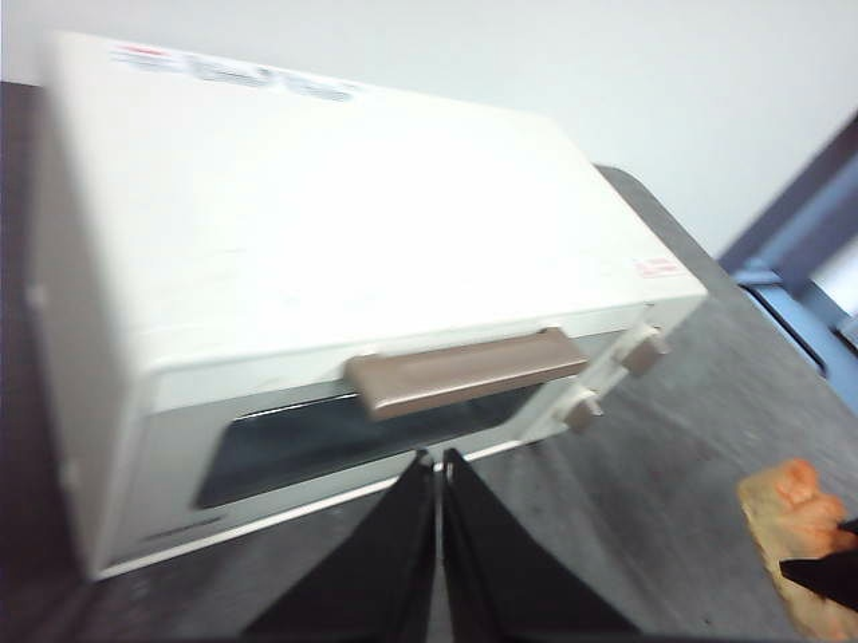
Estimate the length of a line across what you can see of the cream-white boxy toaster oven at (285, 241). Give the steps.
Actual size ≈ 40.8 cm
Endpoints: (37, 320), (577, 149)
Size in pixels = sqrt((577 - 37)^2 + (320 - 149)^2) = 566 px
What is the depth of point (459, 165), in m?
0.40
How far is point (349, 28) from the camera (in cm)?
66.6
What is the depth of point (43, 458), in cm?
36.1
